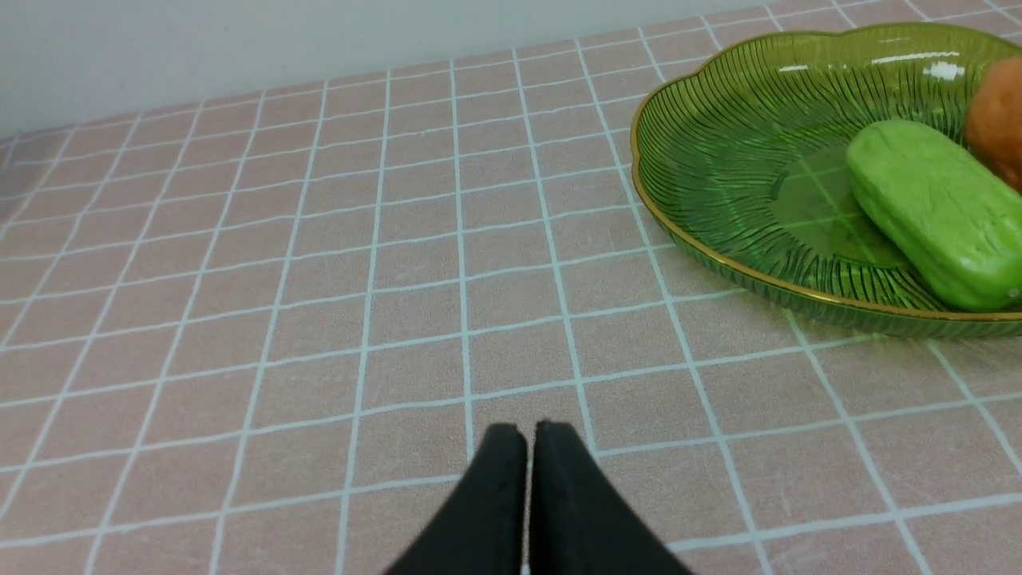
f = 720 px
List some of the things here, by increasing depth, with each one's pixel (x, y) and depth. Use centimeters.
green vegetable: [959, 224]; 28.5 cm
green glass bowl: [738, 158]; 39.9 cm

